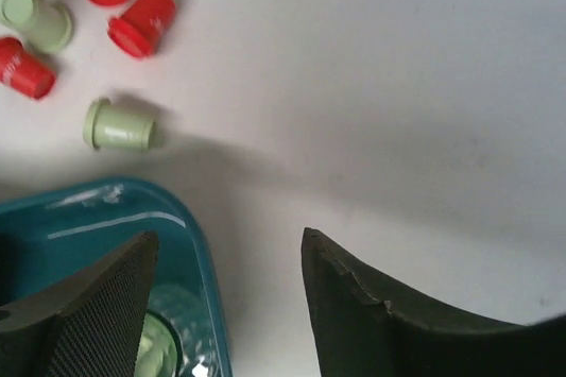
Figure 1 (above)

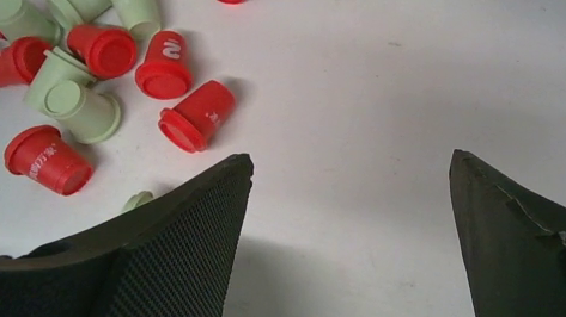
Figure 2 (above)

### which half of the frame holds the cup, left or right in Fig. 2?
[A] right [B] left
B

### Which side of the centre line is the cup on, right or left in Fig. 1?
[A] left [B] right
A

